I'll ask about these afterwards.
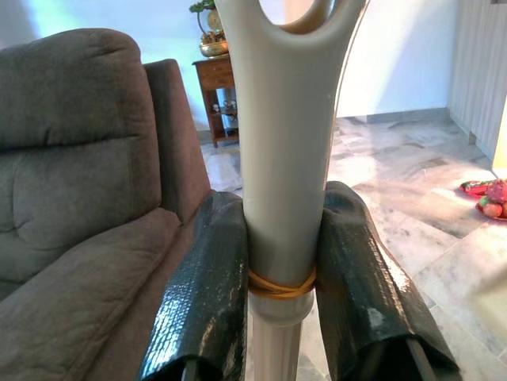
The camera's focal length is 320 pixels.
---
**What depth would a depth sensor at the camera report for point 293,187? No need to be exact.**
0.07 m

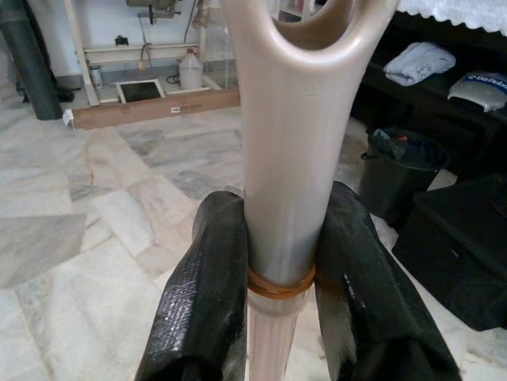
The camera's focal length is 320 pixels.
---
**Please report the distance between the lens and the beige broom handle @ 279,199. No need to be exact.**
0.07 m

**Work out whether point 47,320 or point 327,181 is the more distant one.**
Point 47,320

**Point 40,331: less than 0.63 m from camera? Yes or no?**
No

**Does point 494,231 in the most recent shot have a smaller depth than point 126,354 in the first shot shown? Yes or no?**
No

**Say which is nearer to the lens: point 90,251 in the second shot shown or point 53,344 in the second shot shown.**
Point 53,344 in the second shot shown

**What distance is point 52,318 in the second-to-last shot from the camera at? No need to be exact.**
0.49 m

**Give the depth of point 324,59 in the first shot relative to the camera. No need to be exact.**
0.06 m

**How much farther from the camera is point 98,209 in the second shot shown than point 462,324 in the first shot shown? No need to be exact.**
0.22 m

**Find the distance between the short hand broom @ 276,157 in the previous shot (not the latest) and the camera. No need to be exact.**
0.07 m

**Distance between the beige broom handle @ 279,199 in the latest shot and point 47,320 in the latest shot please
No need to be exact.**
1.02 m

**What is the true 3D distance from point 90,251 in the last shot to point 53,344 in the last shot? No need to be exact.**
0.30 m

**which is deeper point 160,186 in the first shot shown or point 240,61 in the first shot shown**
Point 160,186 in the first shot shown

